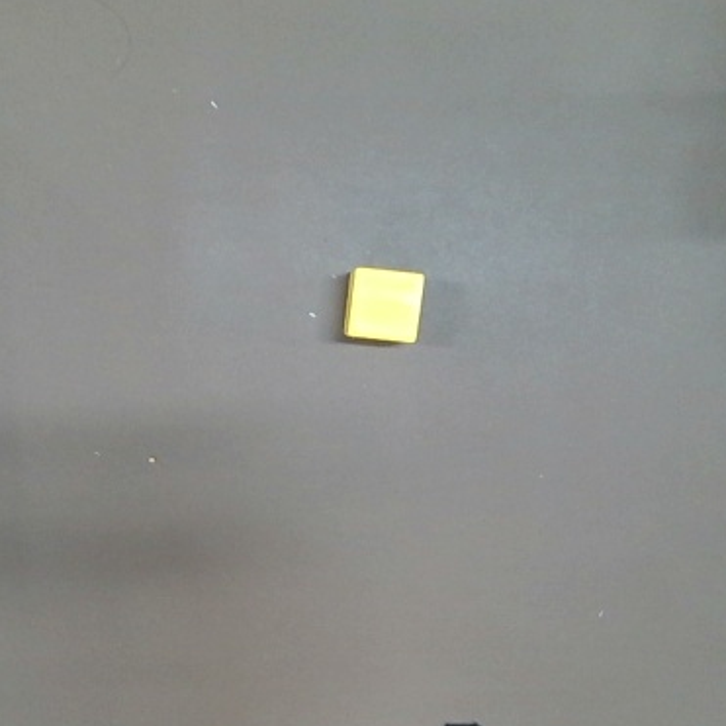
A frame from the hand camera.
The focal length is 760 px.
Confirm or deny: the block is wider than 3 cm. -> Yes
